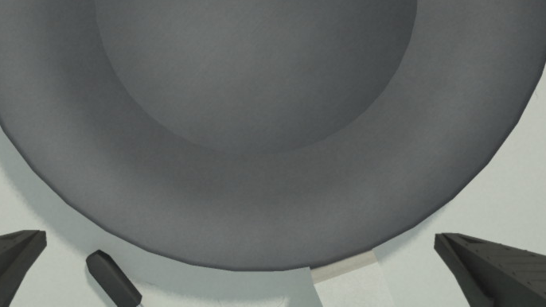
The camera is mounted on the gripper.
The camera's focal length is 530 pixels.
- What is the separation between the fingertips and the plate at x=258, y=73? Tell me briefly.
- About 117 millimetres straight-line.
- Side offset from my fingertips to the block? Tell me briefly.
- Should be 52 millimetres to the right.
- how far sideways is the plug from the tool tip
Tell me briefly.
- Maybe 64 millimetres to the left.
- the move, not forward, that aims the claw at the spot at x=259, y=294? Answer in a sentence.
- Move 11 millimetres to the right and 93 millimetres down to align with the spot at x=259, y=294.
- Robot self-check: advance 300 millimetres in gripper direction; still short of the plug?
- No.
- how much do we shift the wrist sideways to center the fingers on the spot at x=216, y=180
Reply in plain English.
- 11 millimetres to the left to line up with the spot at x=216, y=180.
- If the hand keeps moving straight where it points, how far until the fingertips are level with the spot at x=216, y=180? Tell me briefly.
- Close to 111 millimetres.
